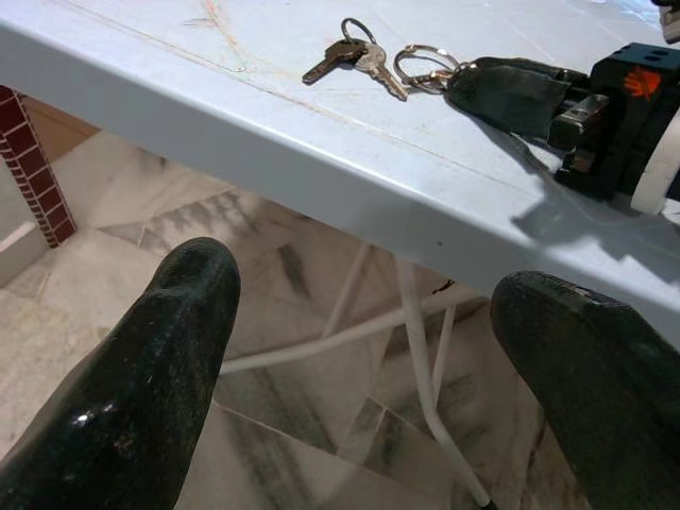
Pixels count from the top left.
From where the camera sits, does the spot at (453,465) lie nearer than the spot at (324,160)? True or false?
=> false
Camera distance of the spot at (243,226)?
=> That's 103.0 cm.
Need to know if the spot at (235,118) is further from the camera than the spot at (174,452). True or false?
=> true
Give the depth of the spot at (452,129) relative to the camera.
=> The depth is 21.5 cm.
